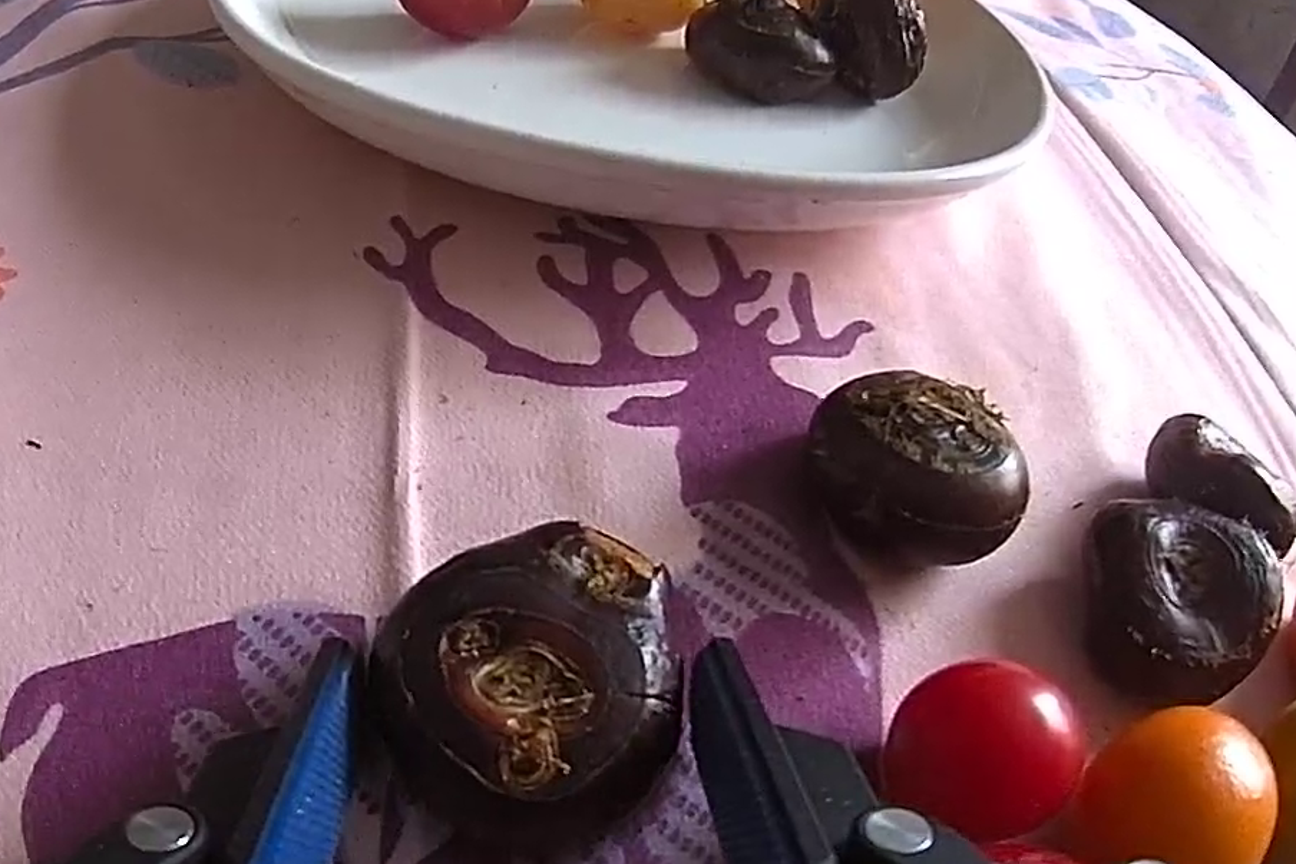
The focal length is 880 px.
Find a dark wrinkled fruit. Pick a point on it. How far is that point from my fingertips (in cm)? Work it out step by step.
Where the fingertips would meet: pixel (521, 679), depth ≈ 13.1 cm
Dark wrinkled fruit: pixel (522, 672), depth ≈ 10.9 cm
Ahead = object depth − fingertip depth = 10.9 − 13.1 = -2.2 cm
Right of the fingertips ≈ 0.0 cm
Down from the fingertips ≈ -0.7 cm
Total distance = √(ahead² + right² + down²) = √((-2.2)² + 0.0² + (-0.7)²) = 2.3 cm
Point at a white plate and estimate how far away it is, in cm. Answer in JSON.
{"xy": [602, 103], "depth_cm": 22.3}
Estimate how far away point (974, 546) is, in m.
0.134
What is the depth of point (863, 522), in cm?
14.0
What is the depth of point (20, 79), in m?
0.229
